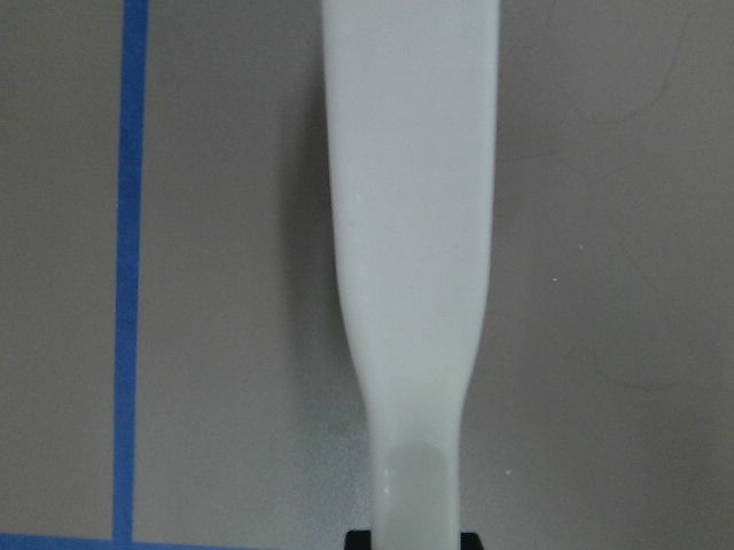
Find the depth of the spot at (217, 207).
1) 23.7 cm
2) 34.5 cm
3) 11.2 cm
4) 16.2 cm
1) 23.7 cm
Find the depth of the spot at (127, 519).
1) 26.7 cm
2) 45.1 cm
1) 26.7 cm
Find the depth of the spot at (235, 356).
1) 25.2 cm
2) 12.7 cm
1) 25.2 cm
Find the depth of the spot at (195, 284).
1) 71.7 cm
2) 24.4 cm
3) 14.2 cm
4) 41.8 cm
2) 24.4 cm
Find the depth of the spot at (600, 218).
1) 36.7 cm
2) 24.6 cm
3) 16.6 cm
4) 54.6 cm
2) 24.6 cm
